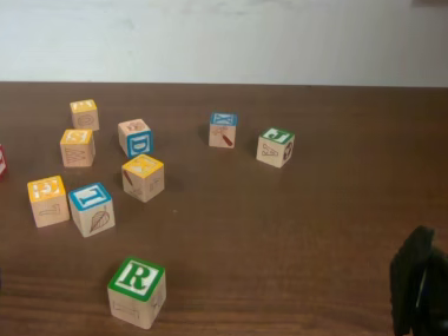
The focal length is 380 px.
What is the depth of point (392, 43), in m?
0.59
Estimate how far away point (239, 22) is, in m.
0.57
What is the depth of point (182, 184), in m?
0.40
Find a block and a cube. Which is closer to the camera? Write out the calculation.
Block: pixel (138, 282), depth ≈ 25.7 cm
Cube: pixel (140, 170), depth ≈ 36.6 cm
Depths: 25.7 < 36.6
Closer to the camera: block
